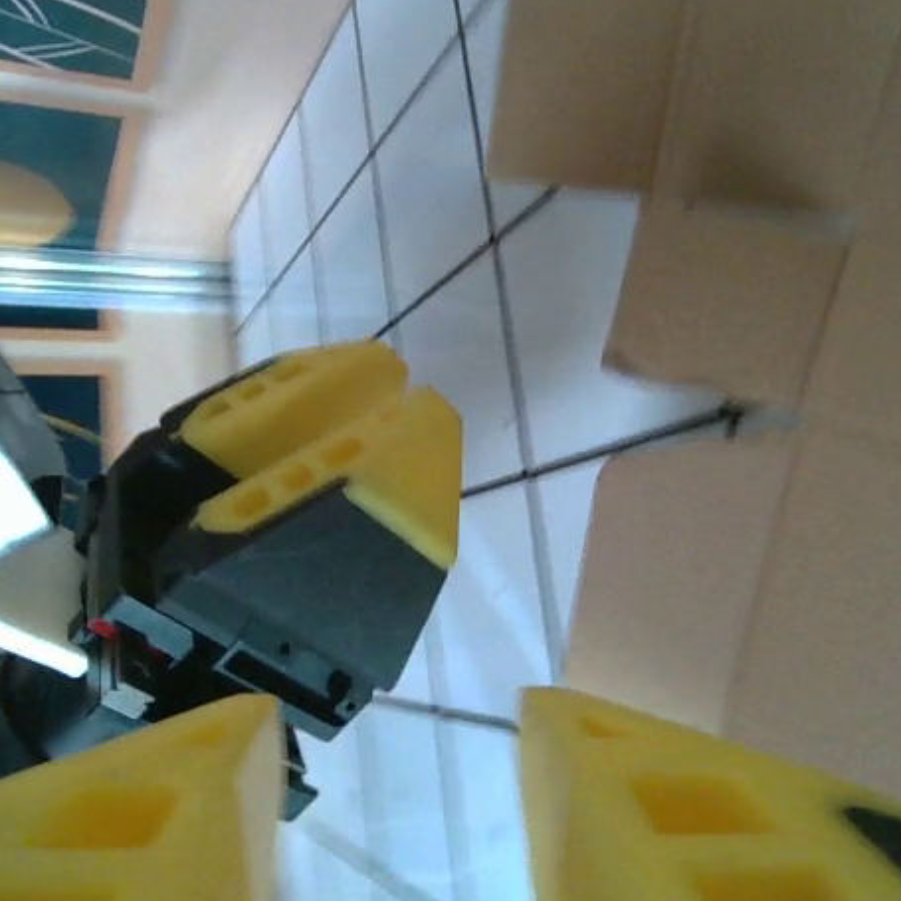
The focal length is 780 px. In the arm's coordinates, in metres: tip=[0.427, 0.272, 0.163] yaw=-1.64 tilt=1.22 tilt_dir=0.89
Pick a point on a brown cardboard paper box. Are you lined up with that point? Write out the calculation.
Brown cardboard paper box: at (856, 357)
Where the gripper would land if lowered straight down: right of the image
Gap right in the image ≈ -0.035 m
Gap up in the image ≈ 0.063 m
Image right, in the arm's axes = (cos(yaw), sin(yaw)) = (cos(-1.64), sin(-1.64)) = (-0.069, -0.998)
Image up, in the arm's axes = (-sin(yaw), cos(yaw)) = (0.998, -0.069)
Move = gap right × image right + gap up × image up = -0.035 × (-0.069, -0.998) + 0.063 × (0.998, -0.069) = (0.065, 0.031) m
New position = tip + move = (0.427, 0.272) + (0.065, 0.031) = (0.492, 0.303) m
Length of the move = √(0.065² + 0.031²) = 0.072 m
Lined up (within 0.02 m)? 0.072 ≥ 0.02, so no
